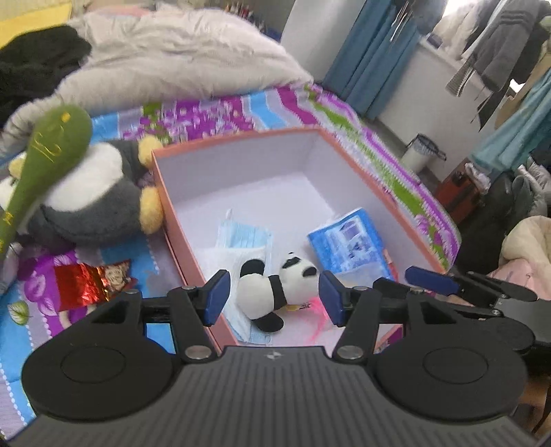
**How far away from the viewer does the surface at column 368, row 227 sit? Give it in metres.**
0.374

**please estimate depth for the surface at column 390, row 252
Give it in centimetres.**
39.8

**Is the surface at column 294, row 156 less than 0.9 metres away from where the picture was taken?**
yes

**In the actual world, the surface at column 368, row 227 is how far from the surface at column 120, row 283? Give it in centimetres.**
36.0

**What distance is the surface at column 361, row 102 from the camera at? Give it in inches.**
79.7

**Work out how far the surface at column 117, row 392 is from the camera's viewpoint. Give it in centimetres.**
3.8

